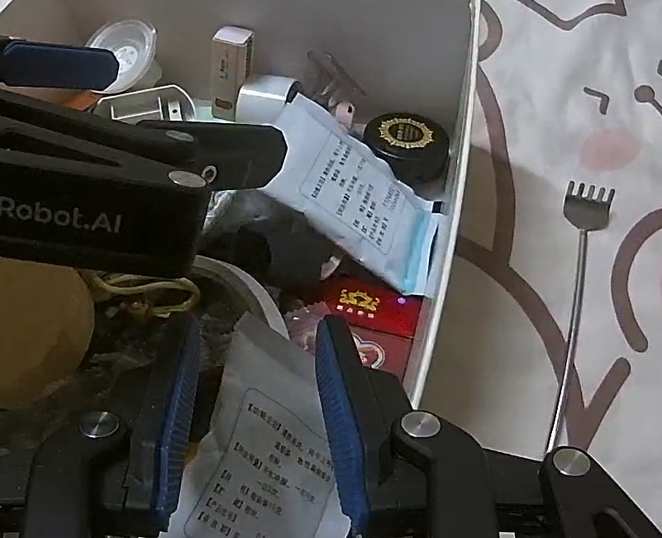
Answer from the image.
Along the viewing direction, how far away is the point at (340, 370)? 9.8 centimeters
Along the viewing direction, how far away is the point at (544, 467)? 7.3 centimeters
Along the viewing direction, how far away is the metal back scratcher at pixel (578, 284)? 24.9 centimeters
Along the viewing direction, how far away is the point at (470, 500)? 6.5 centimeters
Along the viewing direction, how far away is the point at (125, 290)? 17.7 centimeters
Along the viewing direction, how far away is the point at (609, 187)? 27.2 centimeters
